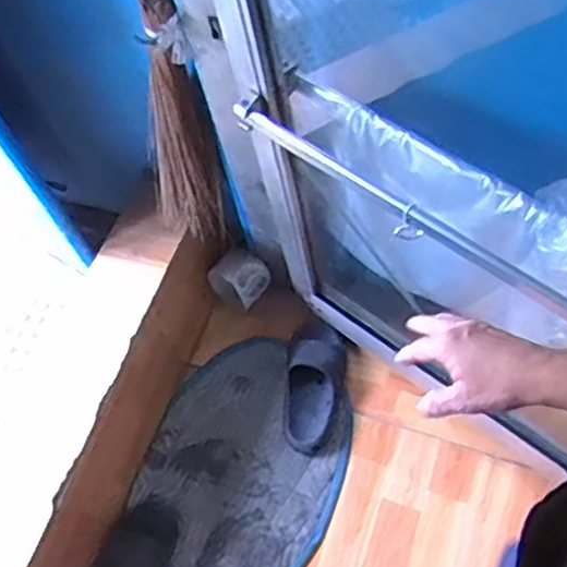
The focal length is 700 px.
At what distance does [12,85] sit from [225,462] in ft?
2.937

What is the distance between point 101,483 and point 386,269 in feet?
2.232

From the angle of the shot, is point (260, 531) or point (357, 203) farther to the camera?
point (260, 531)

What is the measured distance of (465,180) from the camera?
33.84 inches

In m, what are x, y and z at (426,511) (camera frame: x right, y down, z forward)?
(0.283, 0.448, 1.389)

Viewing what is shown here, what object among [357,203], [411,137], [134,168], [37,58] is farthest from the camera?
[134,168]

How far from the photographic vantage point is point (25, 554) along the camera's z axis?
45.76 inches

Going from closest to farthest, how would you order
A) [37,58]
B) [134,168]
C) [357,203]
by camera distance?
[357,203]
[37,58]
[134,168]

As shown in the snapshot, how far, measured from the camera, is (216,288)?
1.621m

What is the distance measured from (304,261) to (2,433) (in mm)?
726

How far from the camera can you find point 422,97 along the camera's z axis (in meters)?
1.323

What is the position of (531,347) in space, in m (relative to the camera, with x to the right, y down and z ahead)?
(0.191, 0.049, 0.534)

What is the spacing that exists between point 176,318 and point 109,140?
0.428 m

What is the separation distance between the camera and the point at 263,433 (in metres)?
1.462

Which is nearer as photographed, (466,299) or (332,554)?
(466,299)

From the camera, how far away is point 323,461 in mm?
1431

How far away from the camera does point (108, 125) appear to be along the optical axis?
149.8 centimetres

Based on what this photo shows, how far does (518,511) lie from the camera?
4.450 ft

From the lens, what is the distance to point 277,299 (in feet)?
5.256

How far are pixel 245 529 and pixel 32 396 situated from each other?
1.703 ft

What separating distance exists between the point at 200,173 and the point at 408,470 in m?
0.724

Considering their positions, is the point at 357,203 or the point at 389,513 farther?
the point at 389,513

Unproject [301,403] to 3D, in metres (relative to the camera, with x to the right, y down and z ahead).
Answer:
(0.039, 0.250, 1.468)
